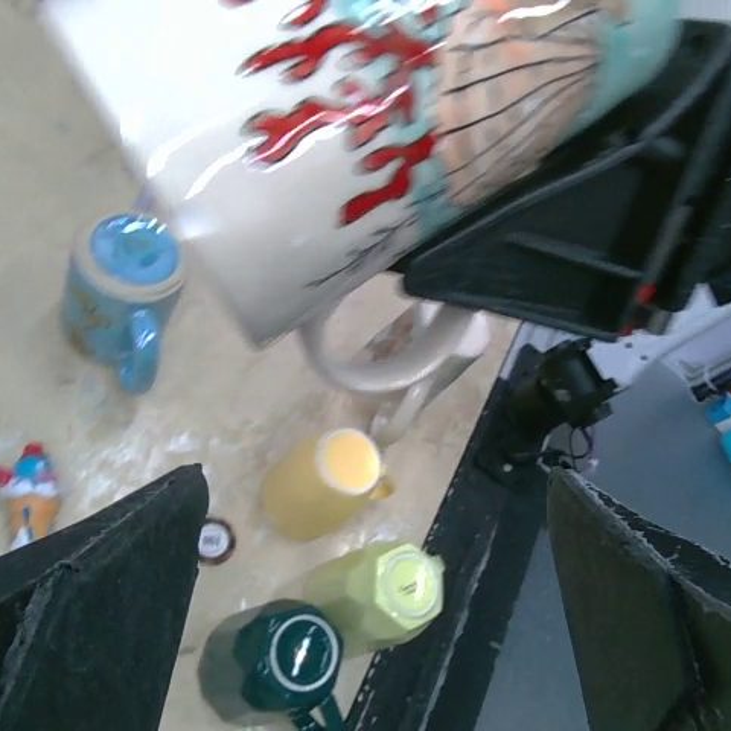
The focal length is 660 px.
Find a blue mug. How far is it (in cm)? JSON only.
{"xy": [124, 282], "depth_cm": 47.5}
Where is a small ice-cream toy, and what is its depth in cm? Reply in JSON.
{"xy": [26, 480], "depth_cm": 45.6}
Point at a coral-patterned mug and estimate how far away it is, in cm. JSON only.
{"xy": [322, 122], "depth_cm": 12.8}
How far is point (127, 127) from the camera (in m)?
0.118
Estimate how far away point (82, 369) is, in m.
0.547
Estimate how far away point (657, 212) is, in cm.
20.6
